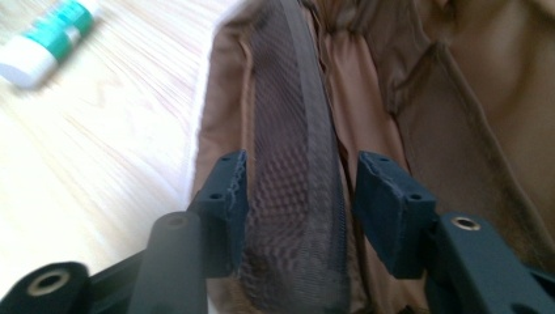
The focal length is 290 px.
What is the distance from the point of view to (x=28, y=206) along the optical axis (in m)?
0.163

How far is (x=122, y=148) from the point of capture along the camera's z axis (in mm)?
184

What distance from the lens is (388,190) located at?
0.252ft

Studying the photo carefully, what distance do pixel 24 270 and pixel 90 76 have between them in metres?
0.147

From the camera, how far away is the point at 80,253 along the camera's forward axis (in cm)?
14.7

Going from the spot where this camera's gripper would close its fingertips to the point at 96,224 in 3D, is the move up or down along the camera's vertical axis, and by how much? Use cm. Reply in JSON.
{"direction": "down", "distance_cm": 3.1}

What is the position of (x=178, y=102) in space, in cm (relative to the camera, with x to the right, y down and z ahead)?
(-7.1, -3.9, 20.5)

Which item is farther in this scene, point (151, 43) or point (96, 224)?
point (151, 43)

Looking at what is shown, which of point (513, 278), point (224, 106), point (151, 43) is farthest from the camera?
point (151, 43)

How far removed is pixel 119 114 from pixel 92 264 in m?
0.103

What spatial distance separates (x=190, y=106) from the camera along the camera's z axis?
0.203m

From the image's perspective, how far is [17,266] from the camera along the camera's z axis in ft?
0.474

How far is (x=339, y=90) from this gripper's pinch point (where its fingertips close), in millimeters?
108

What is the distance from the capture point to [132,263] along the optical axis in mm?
62

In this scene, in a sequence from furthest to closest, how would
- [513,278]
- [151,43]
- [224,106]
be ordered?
[151,43] > [224,106] > [513,278]

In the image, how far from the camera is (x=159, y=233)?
0.063m

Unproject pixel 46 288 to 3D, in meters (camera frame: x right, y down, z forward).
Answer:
(-0.041, 0.024, 0.051)

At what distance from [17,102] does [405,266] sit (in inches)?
10.82

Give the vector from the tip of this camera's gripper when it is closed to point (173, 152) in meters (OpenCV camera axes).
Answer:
(-0.075, -0.009, 0.069)

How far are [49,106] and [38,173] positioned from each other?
6.0 centimetres

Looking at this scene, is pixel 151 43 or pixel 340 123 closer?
pixel 340 123

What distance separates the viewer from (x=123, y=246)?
0.491 ft

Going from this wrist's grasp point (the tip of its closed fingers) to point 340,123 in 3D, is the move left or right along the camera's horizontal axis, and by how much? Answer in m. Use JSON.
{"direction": "right", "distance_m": 0.033}

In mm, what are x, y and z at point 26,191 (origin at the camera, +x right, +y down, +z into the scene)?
(-149, 21, 168)

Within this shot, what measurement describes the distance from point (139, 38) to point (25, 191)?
6.04 inches

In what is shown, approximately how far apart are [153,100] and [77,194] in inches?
3.17
